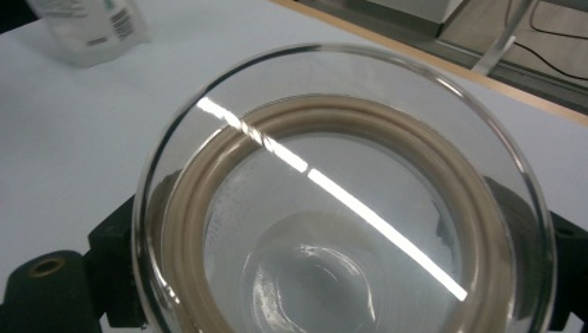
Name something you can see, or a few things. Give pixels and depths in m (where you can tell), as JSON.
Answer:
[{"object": "pouch", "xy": [90, 24], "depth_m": 0.307}, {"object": "beige seal ring", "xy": [208, 181]}, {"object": "lid", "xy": [333, 208]}]

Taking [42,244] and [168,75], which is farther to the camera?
[168,75]

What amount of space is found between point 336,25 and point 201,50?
17.7 centimetres

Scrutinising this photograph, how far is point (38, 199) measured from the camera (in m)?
0.233

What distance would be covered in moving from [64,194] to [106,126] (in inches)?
2.89

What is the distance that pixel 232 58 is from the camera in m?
0.339

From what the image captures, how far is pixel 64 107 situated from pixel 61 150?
5.9cm

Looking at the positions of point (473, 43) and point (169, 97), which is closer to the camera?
point (169, 97)

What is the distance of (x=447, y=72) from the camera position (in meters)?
0.320

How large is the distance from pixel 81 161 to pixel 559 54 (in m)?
1.966

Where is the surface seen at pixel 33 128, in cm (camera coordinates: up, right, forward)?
(3.5, -24.1, 27.7)

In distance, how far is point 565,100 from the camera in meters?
1.254

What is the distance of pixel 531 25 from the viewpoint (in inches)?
62.67

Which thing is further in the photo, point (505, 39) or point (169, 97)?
point (505, 39)

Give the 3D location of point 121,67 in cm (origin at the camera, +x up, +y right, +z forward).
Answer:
(10.9, -19.1, 33.2)

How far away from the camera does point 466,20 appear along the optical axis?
1.613 metres

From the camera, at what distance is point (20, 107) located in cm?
29.3

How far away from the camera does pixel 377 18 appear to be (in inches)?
63.34
